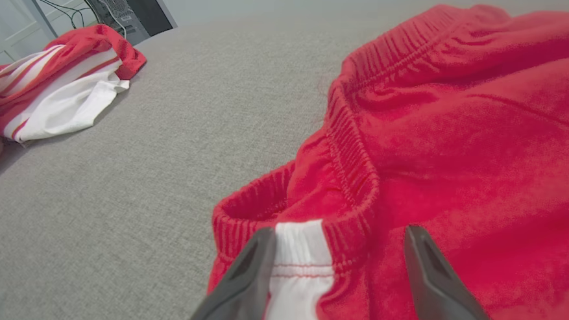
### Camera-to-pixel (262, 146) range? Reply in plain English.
I'd say 17.7 cm.

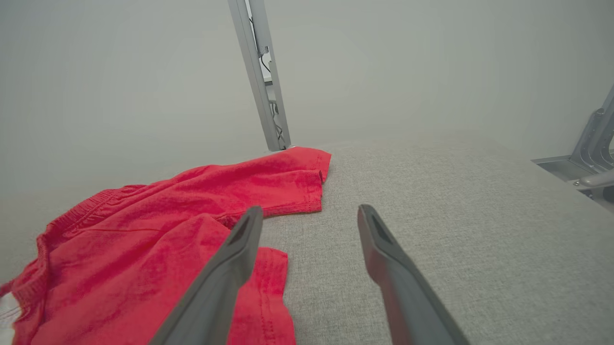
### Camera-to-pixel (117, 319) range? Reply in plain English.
I'd say 16.7 cm.

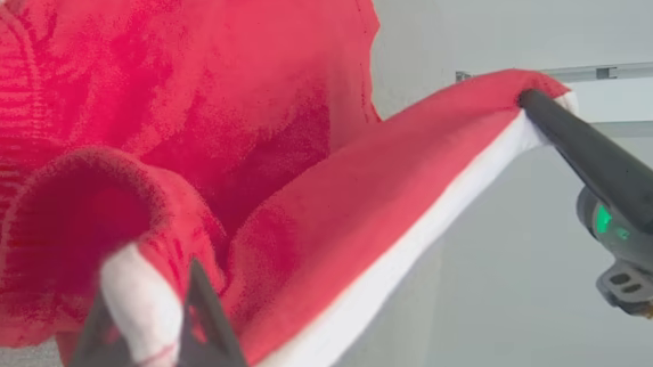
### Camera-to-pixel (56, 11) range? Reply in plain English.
I'd say 14.8 cm.

